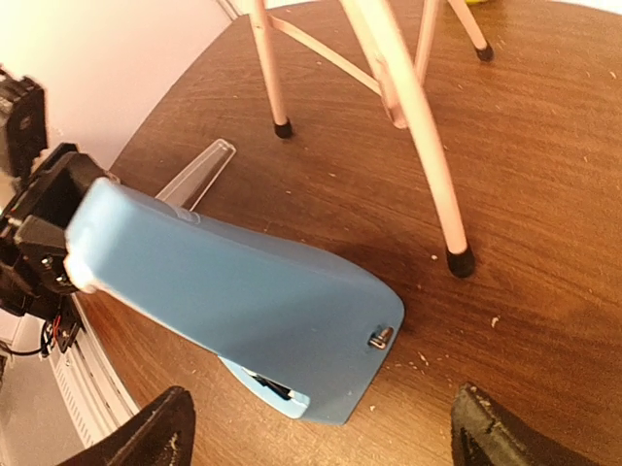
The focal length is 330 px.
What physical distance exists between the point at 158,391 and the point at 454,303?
11.61 inches

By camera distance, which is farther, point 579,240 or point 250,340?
point 579,240

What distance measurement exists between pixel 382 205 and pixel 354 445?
193mm

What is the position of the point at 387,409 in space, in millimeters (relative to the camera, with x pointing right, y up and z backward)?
(49, -123, -202)

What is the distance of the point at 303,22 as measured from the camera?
0.51 meters

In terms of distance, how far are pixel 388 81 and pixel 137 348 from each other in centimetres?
37.8

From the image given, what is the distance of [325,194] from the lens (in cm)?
31.0

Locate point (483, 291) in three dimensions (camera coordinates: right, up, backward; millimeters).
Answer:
(118, -43, -210)

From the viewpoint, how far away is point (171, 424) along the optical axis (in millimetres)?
79

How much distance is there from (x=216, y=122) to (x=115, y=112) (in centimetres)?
32.4

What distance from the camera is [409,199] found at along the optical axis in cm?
27.0

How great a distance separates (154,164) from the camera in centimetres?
49.9

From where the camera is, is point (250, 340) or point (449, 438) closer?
point (250, 340)

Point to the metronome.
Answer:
(233, 282)

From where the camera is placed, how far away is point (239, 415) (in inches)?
9.60

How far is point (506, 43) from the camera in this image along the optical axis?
300 millimetres

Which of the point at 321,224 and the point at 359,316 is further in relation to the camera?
the point at 321,224

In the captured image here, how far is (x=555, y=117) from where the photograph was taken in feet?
0.78
